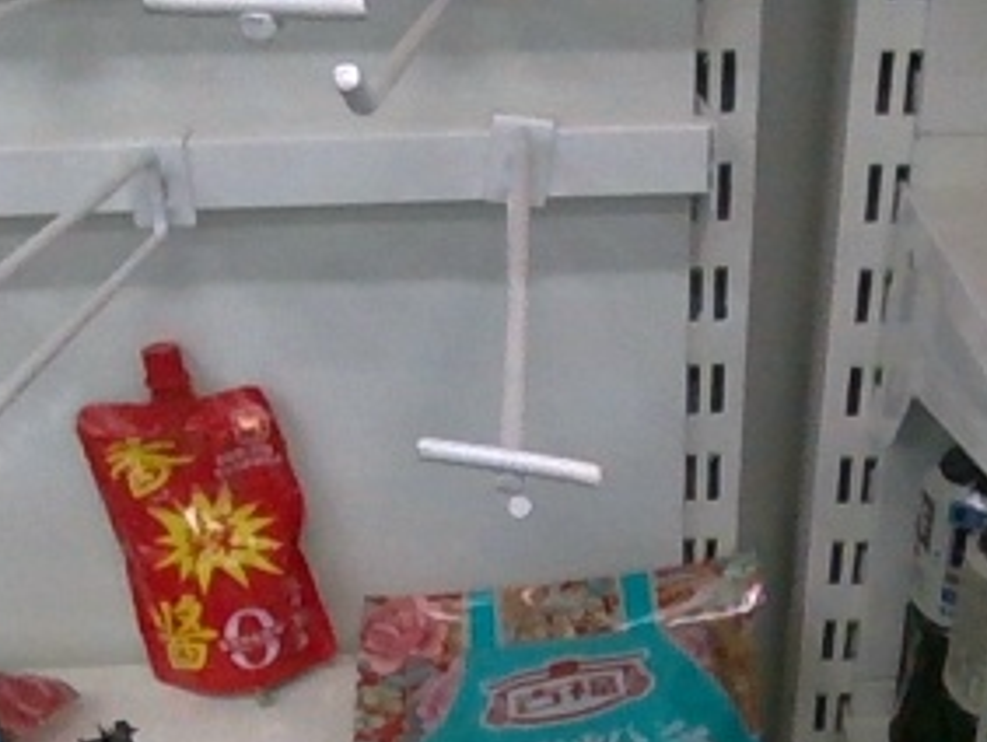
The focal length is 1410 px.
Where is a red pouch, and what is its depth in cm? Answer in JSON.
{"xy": [190, 470], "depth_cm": 65.2}
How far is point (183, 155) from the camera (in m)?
0.559
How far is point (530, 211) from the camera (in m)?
0.578
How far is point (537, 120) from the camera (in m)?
0.566
